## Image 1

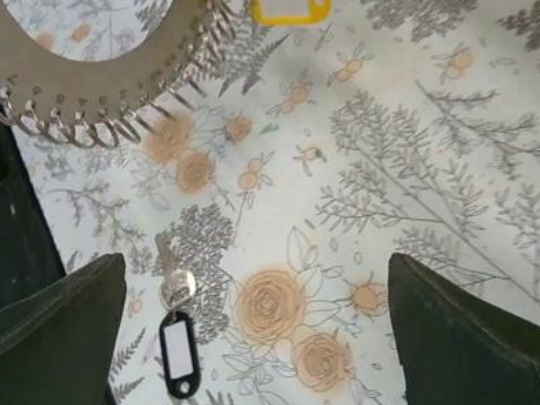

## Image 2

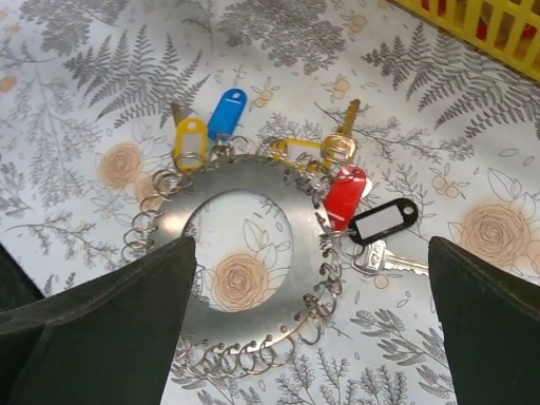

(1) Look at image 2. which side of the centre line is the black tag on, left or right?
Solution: right
